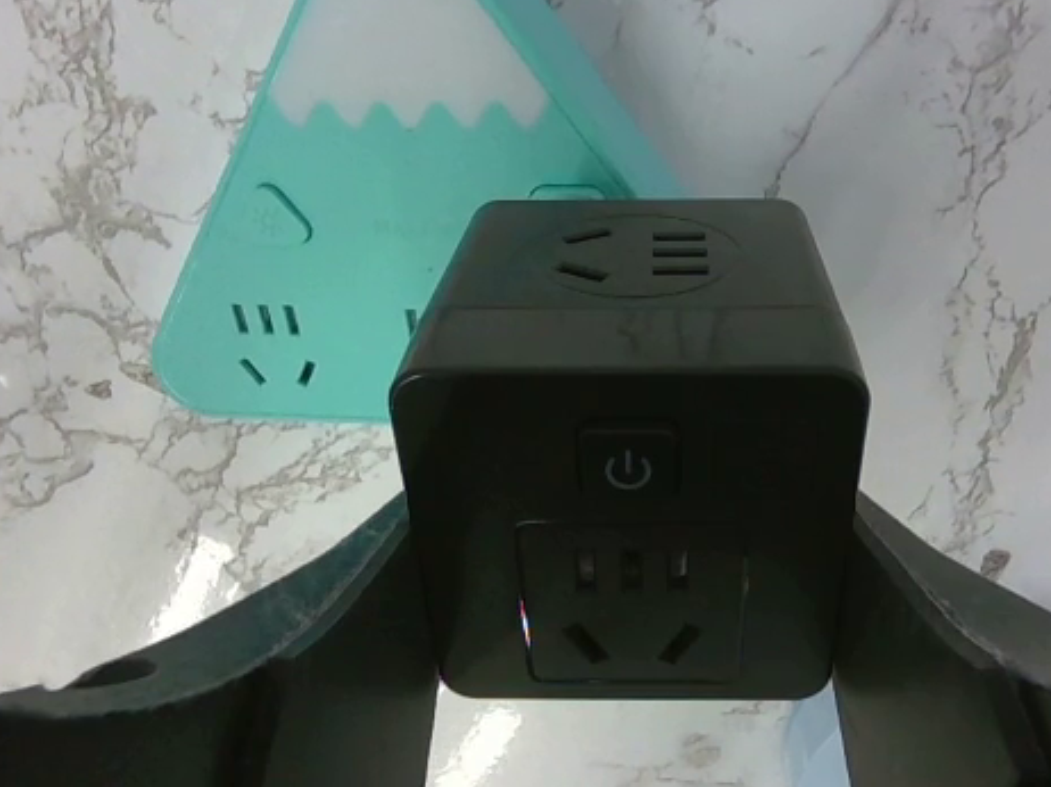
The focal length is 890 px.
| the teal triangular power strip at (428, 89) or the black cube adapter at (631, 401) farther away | The teal triangular power strip. |
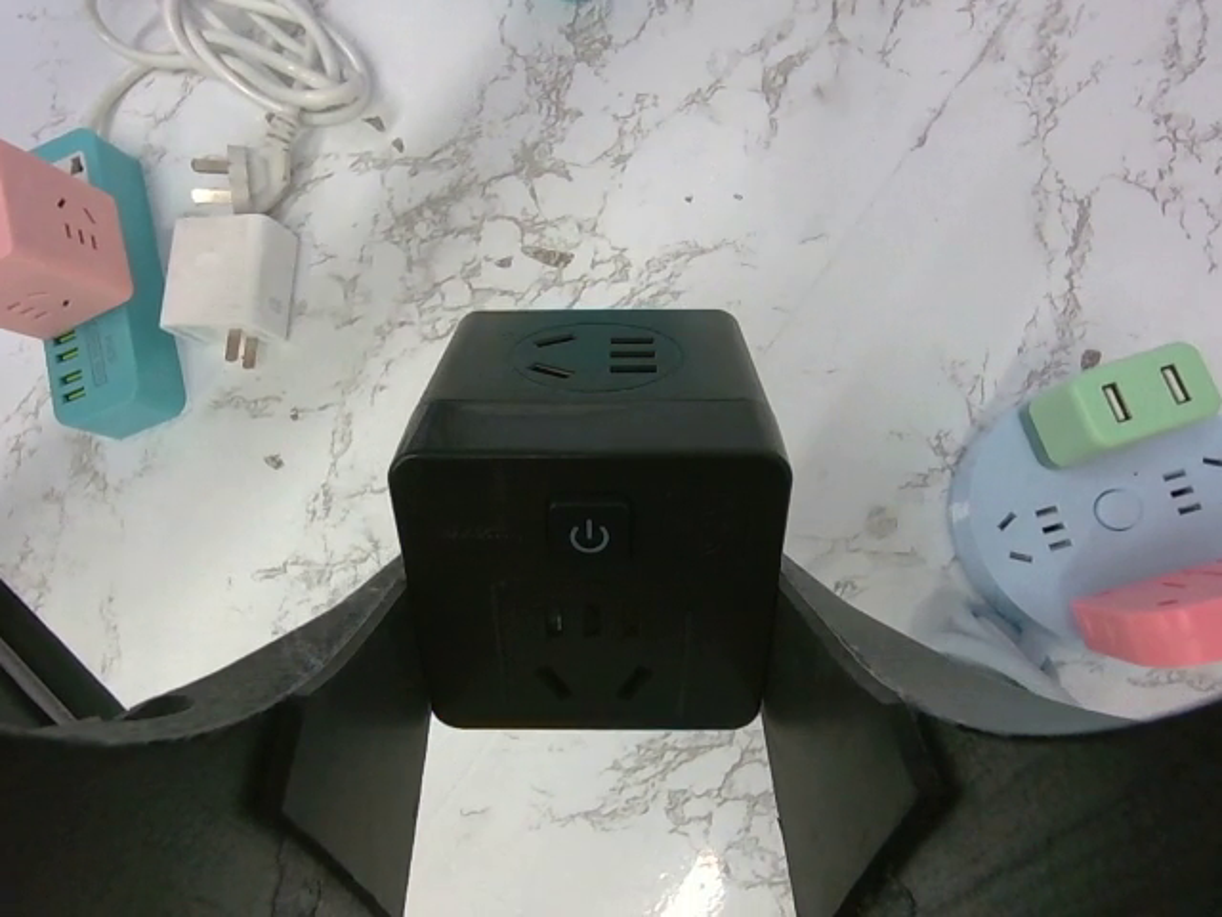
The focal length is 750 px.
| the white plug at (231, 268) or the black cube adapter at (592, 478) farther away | The white plug. |
